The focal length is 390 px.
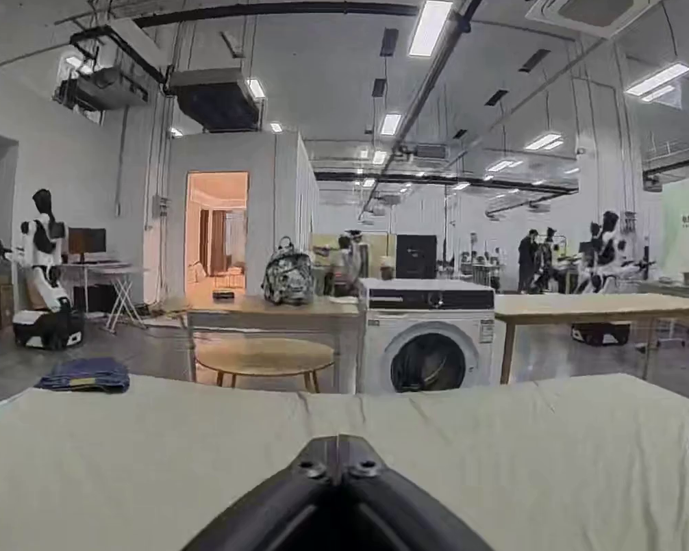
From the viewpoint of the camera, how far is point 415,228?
8579 millimetres

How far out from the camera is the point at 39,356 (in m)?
2.843

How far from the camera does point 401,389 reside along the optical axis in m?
1.734

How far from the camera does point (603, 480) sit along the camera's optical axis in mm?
589

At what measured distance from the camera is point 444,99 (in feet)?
28.525

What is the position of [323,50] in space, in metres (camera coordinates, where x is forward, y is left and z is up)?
(7.284, 0.408, 4.714)

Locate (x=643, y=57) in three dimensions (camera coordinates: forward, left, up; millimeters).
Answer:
(5542, -6081, 4329)

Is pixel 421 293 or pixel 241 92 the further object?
pixel 241 92

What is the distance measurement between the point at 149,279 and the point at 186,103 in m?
2.896

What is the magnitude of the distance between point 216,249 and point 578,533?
714.6 centimetres

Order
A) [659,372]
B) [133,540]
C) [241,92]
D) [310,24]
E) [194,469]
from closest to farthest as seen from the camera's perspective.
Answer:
[133,540] < [194,469] < [659,372] < [241,92] < [310,24]

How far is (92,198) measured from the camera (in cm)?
529.5

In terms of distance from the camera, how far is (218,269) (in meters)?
7.048

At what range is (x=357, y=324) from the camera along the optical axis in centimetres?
178.9

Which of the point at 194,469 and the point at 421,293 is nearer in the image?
the point at 194,469

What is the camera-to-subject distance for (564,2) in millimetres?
2590

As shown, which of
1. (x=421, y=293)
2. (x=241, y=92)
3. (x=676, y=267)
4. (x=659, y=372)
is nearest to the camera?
(x=421, y=293)

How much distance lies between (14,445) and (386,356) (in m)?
1.428

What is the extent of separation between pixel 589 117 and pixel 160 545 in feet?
26.396

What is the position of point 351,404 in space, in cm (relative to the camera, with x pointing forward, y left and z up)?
(107.9, -2.0, -36.9)

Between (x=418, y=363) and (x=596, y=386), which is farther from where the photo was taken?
(x=418, y=363)

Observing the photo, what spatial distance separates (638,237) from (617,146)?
1.686m

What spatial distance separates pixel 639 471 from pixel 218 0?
23.859ft
